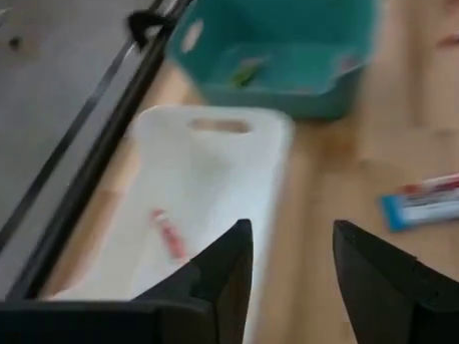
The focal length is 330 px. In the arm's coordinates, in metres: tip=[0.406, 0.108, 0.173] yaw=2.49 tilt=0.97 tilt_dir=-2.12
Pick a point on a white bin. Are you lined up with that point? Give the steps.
White bin: at (202, 184)
Where the gripper would land if lowered vertically: (314, 329)
Gap right in the image ≈ -0.099 m
Gap up in the image ≈ 0.135 m
Image right, in the arm's axes = (cos(yaw), sin(yaw)) = (cos(2.49), sin(2.49)) = (-0.795, 0.606)
Image up, in the arm's axes = (-sin(yaw), cos(yaw)) = (-0.606, -0.795)
Move = gap right · image right + gap up · image up = -0.099 · (-0.795, 0.606) + 0.135 · (-0.606, -0.795) = (-0.003, -0.167) m
New position = tip + move = (0.406, 0.108) + (-0.003, -0.167) = (0.403, -0.059) m
Length of the move = √((-0.003)² + (-0.167)²) = 0.167 m
Lined up (within 0.02 m)? 0.167 ≥ 0.02, so no
